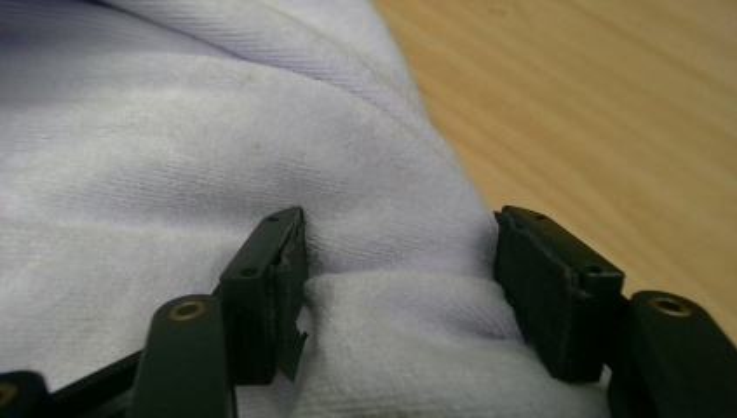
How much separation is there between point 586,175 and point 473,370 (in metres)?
0.108

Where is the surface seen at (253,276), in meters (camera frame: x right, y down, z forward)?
(-0.020, 0.012, 0.067)

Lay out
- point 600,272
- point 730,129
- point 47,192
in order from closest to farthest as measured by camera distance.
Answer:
point 600,272 → point 47,192 → point 730,129

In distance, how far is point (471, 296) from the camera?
88 millimetres

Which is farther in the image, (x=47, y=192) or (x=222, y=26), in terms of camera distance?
(x=222, y=26)

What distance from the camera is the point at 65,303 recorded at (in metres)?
0.084

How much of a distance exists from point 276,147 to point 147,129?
3.5 cm

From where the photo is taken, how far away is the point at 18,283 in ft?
0.278

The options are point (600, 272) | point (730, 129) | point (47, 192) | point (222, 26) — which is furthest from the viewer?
point (730, 129)

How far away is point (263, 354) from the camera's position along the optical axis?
6.7 cm

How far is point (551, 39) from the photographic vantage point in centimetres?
18.1

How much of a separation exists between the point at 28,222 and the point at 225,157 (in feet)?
0.158

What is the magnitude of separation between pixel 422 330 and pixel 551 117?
11.8 cm

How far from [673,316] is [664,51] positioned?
0.614 feet

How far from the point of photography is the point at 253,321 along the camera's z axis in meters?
0.067

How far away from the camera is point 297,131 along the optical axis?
101 millimetres

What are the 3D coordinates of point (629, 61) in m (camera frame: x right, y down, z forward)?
(0.126, -0.071, 0.181)

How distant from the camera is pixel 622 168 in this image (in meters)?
0.150

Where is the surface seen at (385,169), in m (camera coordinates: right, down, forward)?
(0.005, -0.011, 0.104)

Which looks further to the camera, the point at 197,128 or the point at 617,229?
the point at 617,229

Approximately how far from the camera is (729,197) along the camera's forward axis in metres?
0.150

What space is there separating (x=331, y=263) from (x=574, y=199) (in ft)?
0.322

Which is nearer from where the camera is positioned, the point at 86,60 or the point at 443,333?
the point at 443,333
